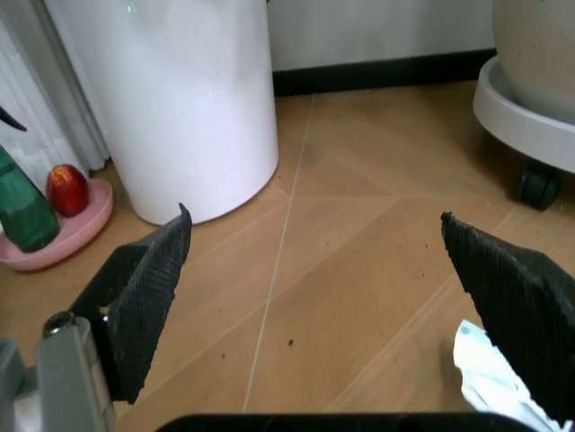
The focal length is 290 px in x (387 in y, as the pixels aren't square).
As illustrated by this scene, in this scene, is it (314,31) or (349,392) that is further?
(314,31)

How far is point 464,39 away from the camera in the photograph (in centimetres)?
79.7

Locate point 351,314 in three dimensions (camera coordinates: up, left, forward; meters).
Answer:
(-0.100, -0.094, 0.405)

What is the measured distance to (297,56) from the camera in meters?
0.899

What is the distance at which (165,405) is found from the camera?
35.9 cm

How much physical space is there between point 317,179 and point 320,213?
0.297ft

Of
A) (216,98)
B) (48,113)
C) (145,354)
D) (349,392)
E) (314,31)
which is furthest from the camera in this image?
(314,31)

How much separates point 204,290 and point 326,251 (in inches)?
8.03

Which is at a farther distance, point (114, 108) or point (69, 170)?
point (69, 170)

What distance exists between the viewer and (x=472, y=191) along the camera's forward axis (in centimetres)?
53.2

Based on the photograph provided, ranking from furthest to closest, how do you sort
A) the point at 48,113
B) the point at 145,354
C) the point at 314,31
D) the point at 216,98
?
the point at 314,31, the point at 48,113, the point at 216,98, the point at 145,354

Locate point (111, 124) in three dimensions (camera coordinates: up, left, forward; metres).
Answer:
(0.120, 0.296, 0.500)

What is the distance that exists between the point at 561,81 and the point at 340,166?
1.175 ft

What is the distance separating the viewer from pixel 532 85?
455mm

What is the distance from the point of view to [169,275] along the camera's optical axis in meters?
0.103

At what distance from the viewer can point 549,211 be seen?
1.558 feet

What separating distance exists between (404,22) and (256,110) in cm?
54.1

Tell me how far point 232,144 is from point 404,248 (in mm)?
320

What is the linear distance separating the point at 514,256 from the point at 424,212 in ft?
1.526

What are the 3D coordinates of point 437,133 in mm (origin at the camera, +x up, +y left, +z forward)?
(146, -355, 673)

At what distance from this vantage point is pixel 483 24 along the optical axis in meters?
0.775

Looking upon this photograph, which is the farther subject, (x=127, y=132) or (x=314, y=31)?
(x=314, y=31)

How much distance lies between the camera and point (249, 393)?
0.354 meters
